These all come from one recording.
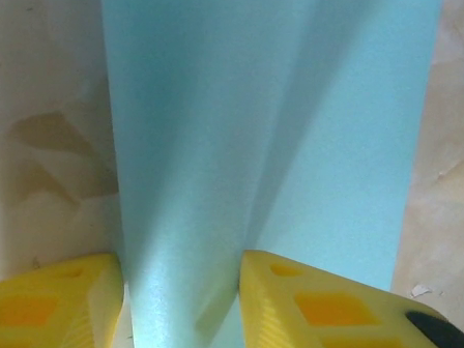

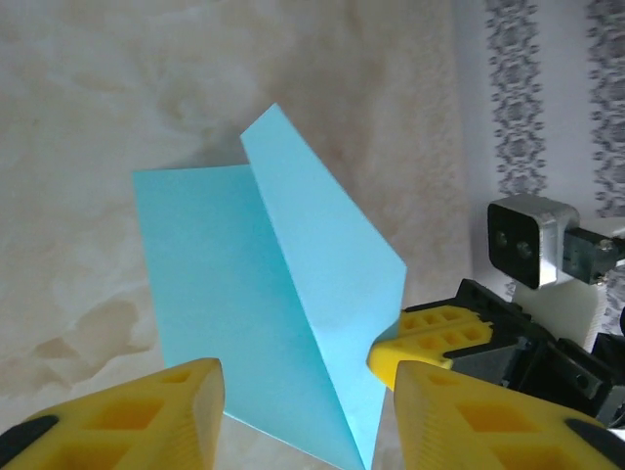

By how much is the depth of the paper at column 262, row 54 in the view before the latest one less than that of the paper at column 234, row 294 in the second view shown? 11.3 centimeters
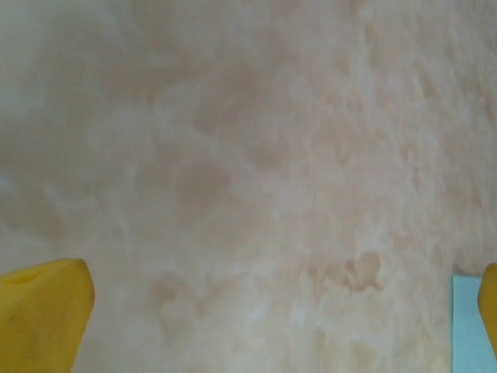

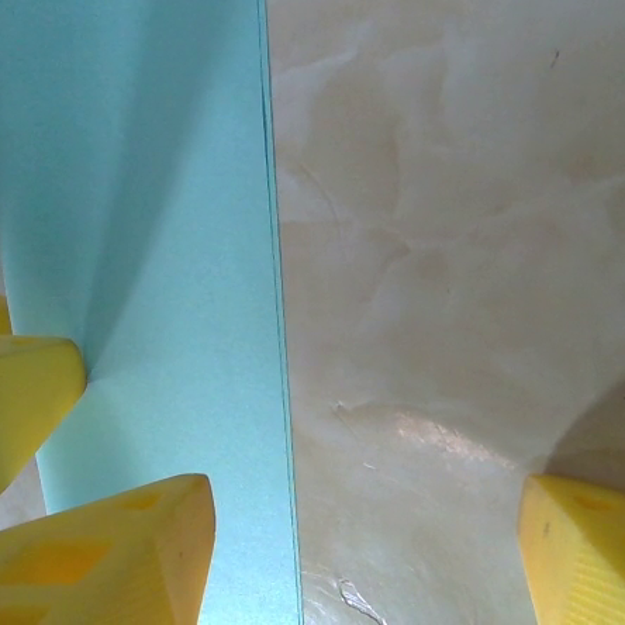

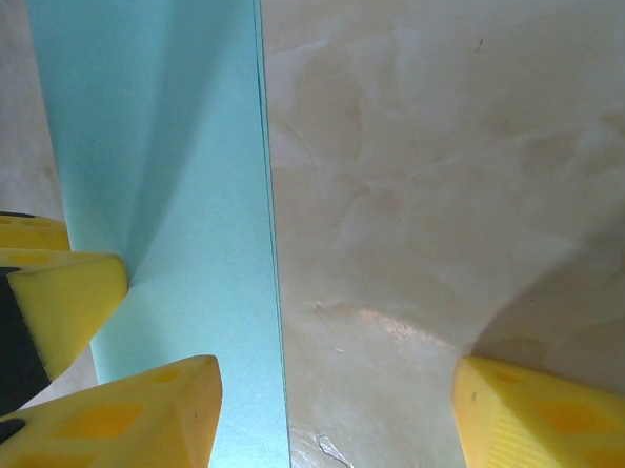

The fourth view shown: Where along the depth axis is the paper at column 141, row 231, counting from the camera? 13.5 centimeters
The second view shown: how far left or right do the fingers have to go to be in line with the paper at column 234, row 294 3.9 centimeters left
